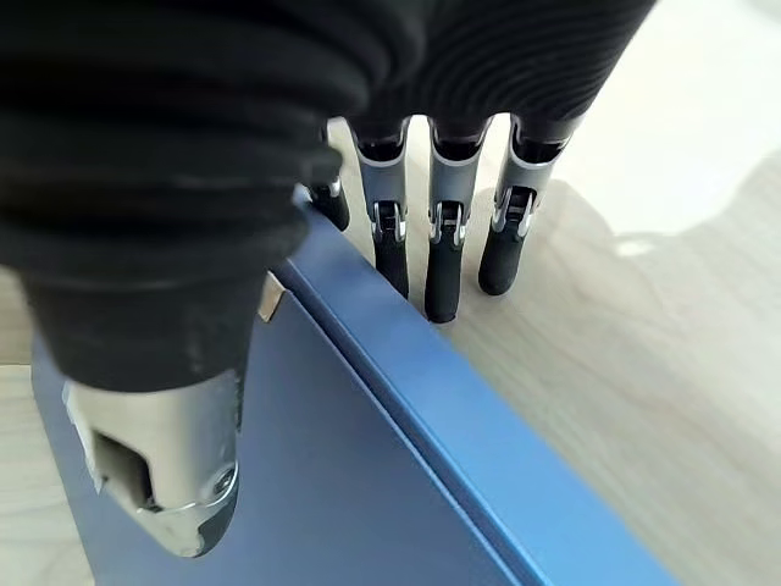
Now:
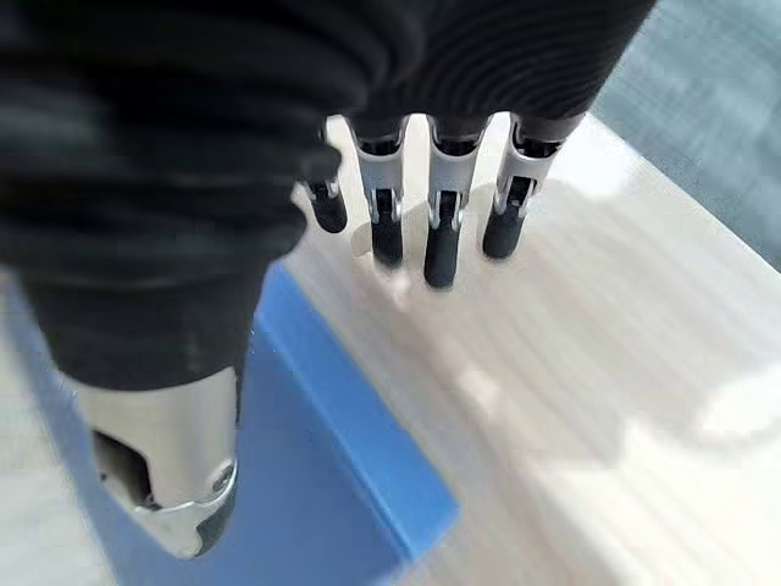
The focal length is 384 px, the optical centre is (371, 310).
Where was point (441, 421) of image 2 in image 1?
[655, 491]
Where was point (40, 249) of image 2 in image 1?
on the gripper
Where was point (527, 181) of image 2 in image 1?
on the gripper
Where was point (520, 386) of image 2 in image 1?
[775, 439]
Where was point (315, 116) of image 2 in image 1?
on the gripper
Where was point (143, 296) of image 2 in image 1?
on the gripper
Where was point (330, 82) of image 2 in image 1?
on the gripper
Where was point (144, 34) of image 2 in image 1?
on the gripper
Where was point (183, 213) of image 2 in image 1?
on the gripper
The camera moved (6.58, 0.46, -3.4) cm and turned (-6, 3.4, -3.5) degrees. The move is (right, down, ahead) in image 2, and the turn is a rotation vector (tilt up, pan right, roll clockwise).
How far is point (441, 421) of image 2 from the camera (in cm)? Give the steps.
Match in image 1: (655, 491)
Lens distortion: small
With the camera's turn undone = (655, 491) rotated by (6, -3.4, 3.5) degrees = (601, 453)
Shift in x = 601 - 441 = 160 px
Pixels from centre = 601 - 371 = 230 px
Depth = (focal length * move right - pixels from centre * move ahead) / shift = (384 * 6.58 - 230 * (-3.4)) / 160 = (2526.72 - (-782)) / 160 = 3308.72 / 160 = 20.7 cm
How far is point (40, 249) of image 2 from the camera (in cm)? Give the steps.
Match in image 1: it moves with the camera, so can't triangulate
Estimated depth: about 4.4 cm
